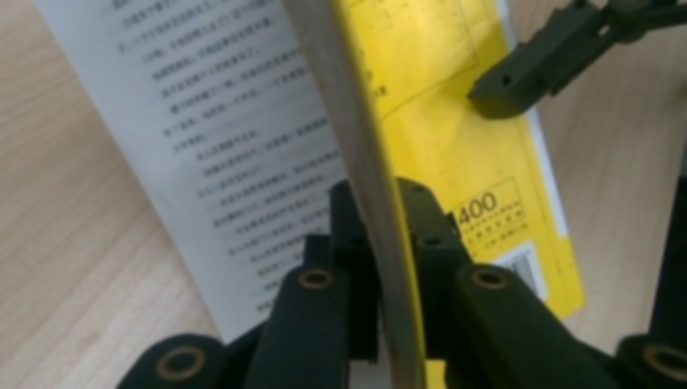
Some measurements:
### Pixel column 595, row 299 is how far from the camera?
approx. 24.4 centimetres

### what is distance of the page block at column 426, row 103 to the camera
approx. 13.9 centimetres

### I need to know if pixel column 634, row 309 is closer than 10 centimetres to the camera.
no

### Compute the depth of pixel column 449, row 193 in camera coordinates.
approx. 15.2 centimetres

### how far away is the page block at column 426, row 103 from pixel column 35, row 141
approx. 18.4 centimetres

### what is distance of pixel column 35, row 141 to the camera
approx. 19.4 centimetres

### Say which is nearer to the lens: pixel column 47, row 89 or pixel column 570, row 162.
pixel column 47, row 89

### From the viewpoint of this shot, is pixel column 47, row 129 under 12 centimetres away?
no

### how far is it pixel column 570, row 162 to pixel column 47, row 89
approx. 31.4 centimetres

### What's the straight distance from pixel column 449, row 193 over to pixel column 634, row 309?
approx. 17.5 centimetres

